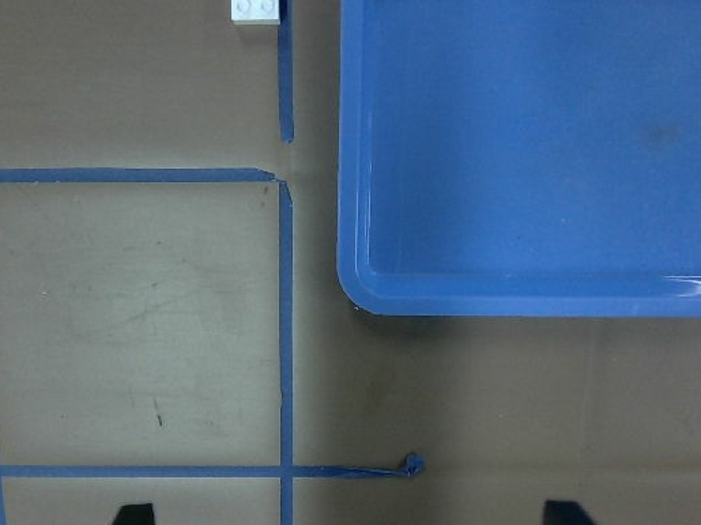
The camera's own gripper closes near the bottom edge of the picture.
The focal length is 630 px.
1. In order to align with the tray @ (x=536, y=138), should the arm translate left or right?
right
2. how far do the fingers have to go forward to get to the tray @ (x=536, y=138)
31.7cm
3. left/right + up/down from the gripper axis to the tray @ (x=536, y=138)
15.5cm to the right; 12.8cm up
